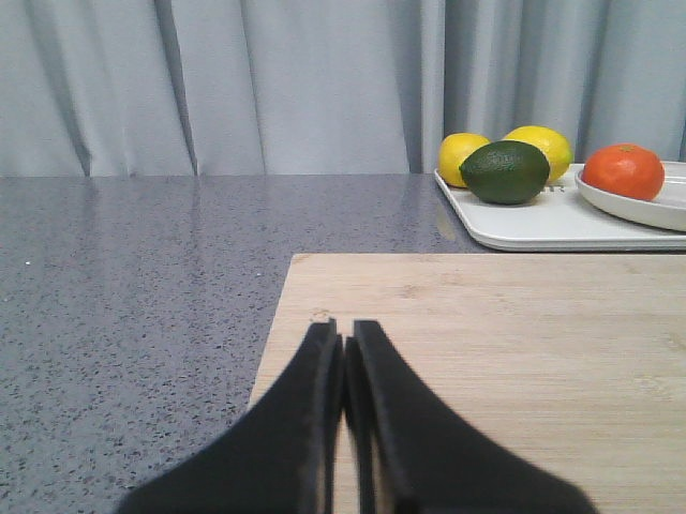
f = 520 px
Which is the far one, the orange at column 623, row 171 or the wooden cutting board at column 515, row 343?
That would be the orange.
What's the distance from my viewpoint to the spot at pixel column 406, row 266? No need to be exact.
Close to 0.37 m.
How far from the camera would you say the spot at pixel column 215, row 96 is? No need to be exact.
Roughly 0.65 m.
